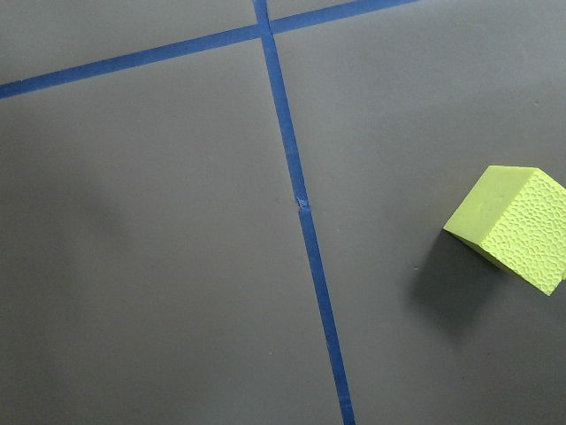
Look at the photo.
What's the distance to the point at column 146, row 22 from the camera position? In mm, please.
305 millimetres
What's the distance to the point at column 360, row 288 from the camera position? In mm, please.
328 millimetres
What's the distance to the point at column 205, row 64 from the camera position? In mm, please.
308 millimetres
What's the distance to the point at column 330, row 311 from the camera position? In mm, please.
330 millimetres
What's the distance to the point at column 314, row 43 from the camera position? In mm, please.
305 millimetres
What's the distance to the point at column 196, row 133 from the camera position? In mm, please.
314 millimetres
